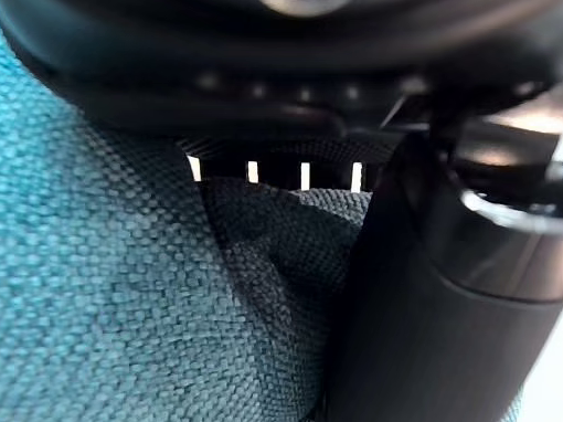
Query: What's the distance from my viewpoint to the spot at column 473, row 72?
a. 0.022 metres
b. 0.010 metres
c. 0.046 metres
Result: c.
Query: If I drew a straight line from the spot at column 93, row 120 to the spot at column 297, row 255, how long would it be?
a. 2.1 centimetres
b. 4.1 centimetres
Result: b.
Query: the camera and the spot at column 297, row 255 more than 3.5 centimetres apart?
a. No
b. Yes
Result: b.
